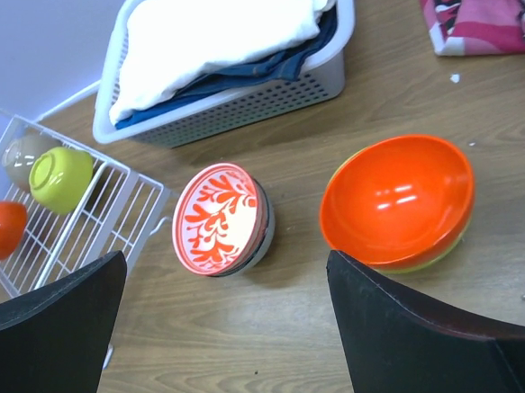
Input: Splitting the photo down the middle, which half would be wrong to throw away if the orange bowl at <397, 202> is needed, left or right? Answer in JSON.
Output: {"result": "right"}
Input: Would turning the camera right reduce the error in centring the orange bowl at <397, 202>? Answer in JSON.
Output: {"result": "yes"}
